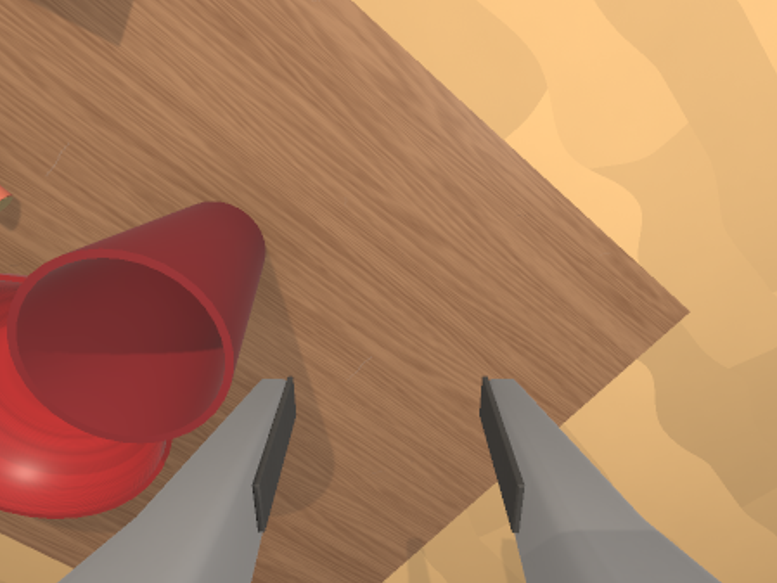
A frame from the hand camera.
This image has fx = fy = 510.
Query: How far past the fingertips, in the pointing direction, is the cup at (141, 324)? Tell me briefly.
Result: That'd be 0.113 m.
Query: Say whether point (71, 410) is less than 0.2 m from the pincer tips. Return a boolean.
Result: true
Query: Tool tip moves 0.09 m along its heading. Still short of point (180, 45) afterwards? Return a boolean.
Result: true
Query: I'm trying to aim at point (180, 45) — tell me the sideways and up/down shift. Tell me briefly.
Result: Move the gripper 0.097 m left and 0.078 m up.
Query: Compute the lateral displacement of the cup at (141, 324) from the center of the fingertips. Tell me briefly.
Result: It comes to 0.111 m left.
